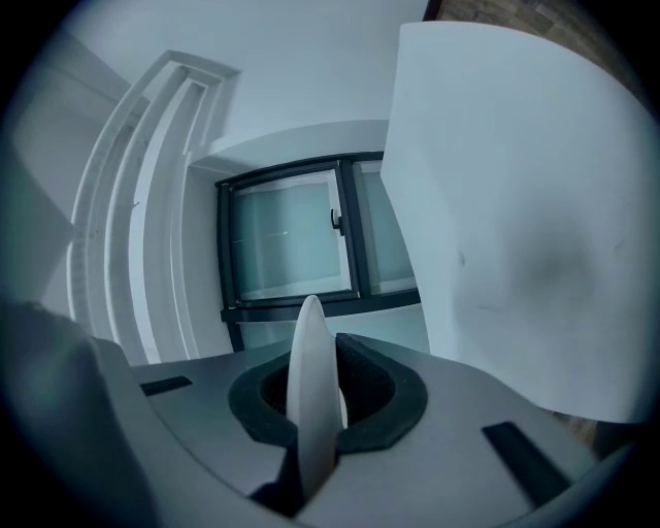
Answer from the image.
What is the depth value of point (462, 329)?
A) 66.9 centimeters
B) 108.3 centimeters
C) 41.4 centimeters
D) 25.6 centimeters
D) 25.6 centimeters
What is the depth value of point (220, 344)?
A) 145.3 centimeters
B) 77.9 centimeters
B) 77.9 centimeters
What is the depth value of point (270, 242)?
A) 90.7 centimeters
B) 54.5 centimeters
A) 90.7 centimeters
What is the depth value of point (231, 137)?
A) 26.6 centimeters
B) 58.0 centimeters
B) 58.0 centimeters
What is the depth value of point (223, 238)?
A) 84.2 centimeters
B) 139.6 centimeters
A) 84.2 centimeters
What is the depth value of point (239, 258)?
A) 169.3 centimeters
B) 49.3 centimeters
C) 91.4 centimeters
C) 91.4 centimeters
